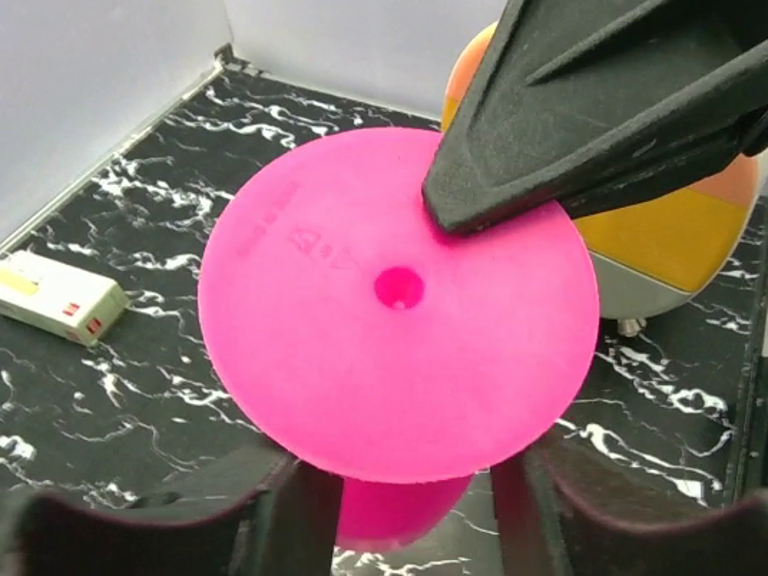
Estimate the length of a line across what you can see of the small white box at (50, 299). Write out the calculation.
True size ≈ 6.0 cm
Opposite edges: (40, 327), (63, 264)
Size in pixels = sqrt((63 - 40)^2 + (327 - 264)^2) = 67 px
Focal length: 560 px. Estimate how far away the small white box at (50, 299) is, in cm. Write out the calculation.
Distance from the camera = focal length * true size / size in pixels = 560 * 6.0 / 67 = 50.1 cm
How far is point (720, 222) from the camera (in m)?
0.35
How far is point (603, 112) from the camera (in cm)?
11.2
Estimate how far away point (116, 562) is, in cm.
4.5
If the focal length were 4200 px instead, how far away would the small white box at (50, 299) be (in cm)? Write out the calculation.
Distance from the camera = focal length * true size / size in pixels = 4200 * 6.0 / 67 = 376.1 cm
